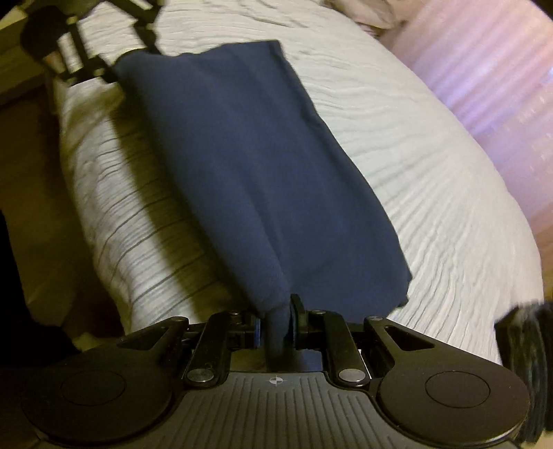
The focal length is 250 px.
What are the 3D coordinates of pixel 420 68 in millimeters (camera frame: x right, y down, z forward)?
(1038, -1205, 1286)

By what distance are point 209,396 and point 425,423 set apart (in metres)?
0.049

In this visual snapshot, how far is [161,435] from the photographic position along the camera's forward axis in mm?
37

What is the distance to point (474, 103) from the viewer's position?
1.136m

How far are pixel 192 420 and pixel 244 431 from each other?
1.2 cm

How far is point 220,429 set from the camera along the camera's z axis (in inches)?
1.59

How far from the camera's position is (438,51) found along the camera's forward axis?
1.112 m

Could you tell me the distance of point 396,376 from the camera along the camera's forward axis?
2.04 inches

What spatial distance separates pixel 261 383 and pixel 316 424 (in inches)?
0.73

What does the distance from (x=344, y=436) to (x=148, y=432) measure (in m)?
0.041

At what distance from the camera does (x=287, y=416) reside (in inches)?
1.76

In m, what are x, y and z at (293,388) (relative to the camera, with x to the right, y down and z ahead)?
(0.005, 0.036, 0.054)

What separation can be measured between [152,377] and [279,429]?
0.033 m

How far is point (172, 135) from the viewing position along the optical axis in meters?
0.134

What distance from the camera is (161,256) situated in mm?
154

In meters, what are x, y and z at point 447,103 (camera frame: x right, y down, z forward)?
(1.206, -0.940, 1.274)

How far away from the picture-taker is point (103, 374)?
49 millimetres
